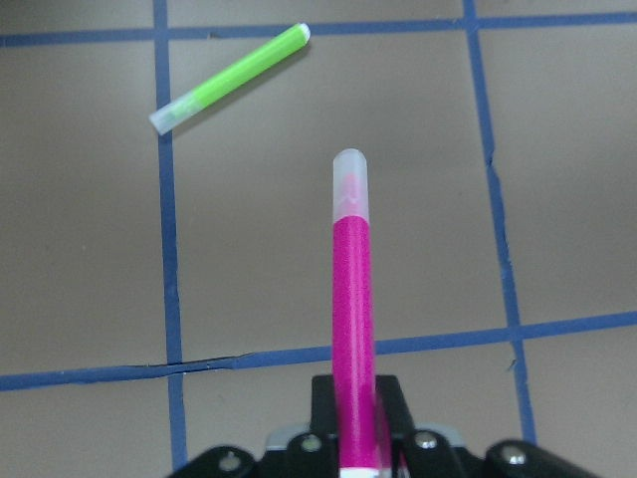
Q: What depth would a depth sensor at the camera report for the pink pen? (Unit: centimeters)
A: Maybe 16.4 cm.
